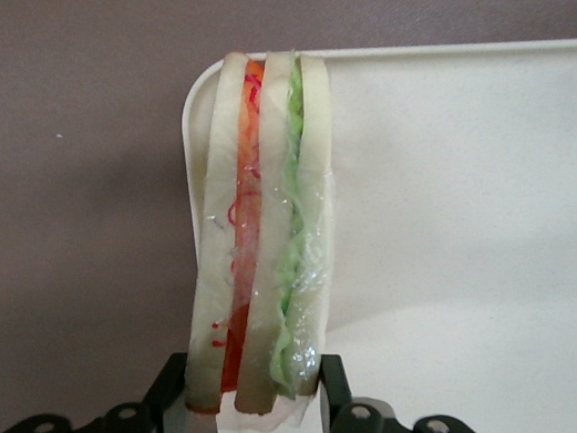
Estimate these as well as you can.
Prompt: Would you say the sandwich at pixel 258,241 sits under 300 mm away from the camera? (yes/no)
Response: Yes

Prompt: Would you say the spot at 301,199 sits under 68 mm away from the camera? (yes/no)
Response: No

Prompt: Would you say the spot at 454,408 sits under 390 mm away from the camera? (yes/no)
Response: Yes

Prompt: Would you say the spot at 270,401 sits under 260 mm away from the camera? (yes/no)
Response: Yes

Prompt: Would you say the spot at 16,432 sits under 70 mm away from the camera? (yes/no)
Response: No

Prompt: Would you say the spot at 435,391 sits under 610 mm away from the camera? (yes/no)
Response: Yes

Prompt: What is the distance between the camera and the spot at 158,239 (millimeters)?
Response: 242

